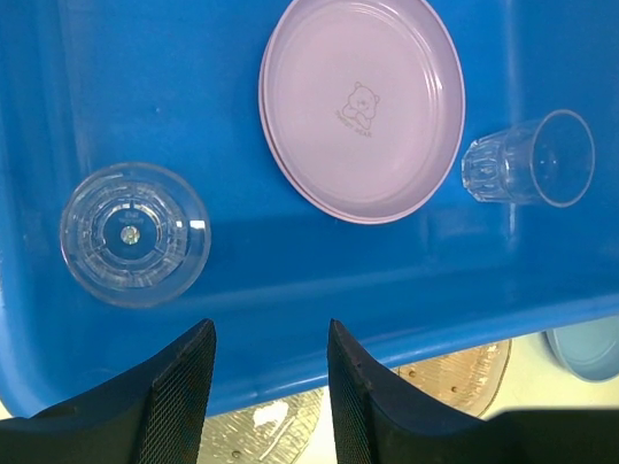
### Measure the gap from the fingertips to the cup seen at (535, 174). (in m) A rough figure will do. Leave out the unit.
0.34

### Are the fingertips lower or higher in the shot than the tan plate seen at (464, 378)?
higher

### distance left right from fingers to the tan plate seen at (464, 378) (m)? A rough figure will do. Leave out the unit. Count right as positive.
0.20

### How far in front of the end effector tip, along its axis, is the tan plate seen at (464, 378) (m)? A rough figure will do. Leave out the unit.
0.14

